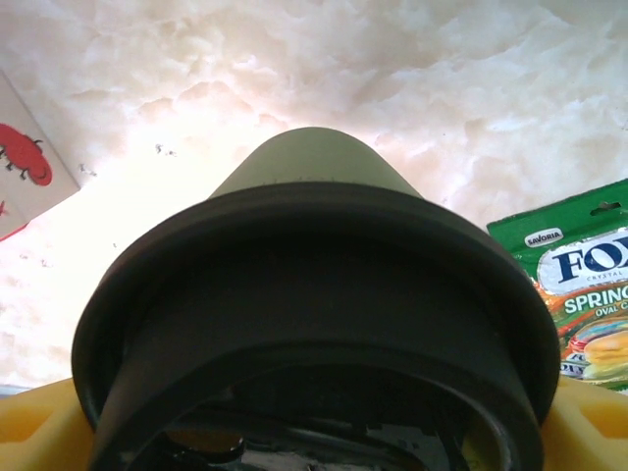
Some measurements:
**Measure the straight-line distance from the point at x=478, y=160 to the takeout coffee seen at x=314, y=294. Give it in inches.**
8.8

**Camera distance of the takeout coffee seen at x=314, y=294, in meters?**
0.054

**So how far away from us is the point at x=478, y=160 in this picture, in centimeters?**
24.2

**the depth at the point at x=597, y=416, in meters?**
0.069

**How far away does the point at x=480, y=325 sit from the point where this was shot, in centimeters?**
6.1

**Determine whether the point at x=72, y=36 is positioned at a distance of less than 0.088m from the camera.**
No.

